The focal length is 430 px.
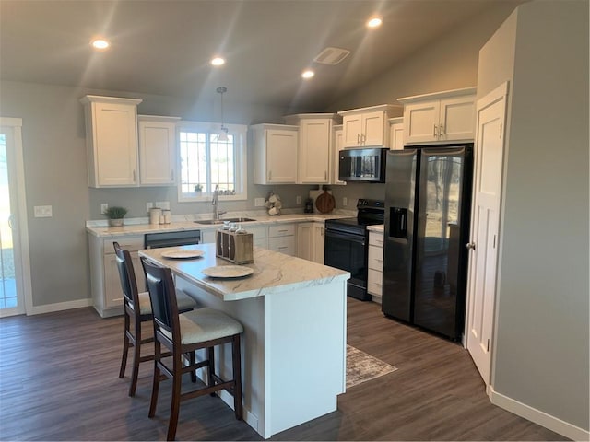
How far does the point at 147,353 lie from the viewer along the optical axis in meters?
3.70

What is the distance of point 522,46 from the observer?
2596 mm

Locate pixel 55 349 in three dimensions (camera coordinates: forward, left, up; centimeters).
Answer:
(374, 207, -111)

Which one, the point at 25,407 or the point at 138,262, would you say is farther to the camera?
the point at 138,262

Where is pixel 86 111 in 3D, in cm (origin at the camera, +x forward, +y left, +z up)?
(465, 225, 117)

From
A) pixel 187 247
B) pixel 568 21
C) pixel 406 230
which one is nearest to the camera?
pixel 568 21

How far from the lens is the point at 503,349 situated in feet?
9.23

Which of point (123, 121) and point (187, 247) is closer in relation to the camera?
point (187, 247)

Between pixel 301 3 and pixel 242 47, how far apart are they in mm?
856

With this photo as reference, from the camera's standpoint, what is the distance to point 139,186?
15.9 ft

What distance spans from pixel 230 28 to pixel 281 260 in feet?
7.20

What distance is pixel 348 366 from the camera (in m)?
3.42

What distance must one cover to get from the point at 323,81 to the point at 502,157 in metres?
3.20

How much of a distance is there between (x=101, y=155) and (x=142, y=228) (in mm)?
876

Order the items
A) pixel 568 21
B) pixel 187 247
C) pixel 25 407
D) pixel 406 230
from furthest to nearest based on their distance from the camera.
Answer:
pixel 406 230, pixel 187 247, pixel 25 407, pixel 568 21

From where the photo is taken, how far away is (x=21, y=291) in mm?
4605

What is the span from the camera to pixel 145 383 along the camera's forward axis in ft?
10.4

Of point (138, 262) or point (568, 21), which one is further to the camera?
point (138, 262)

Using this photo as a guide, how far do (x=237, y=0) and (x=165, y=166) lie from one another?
2205 mm

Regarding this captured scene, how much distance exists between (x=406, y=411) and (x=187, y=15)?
11.2 feet

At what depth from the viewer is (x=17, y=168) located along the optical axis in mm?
4453

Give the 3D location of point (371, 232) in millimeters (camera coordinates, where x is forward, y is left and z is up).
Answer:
(4934, -878, -131)

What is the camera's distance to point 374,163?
16.7 ft
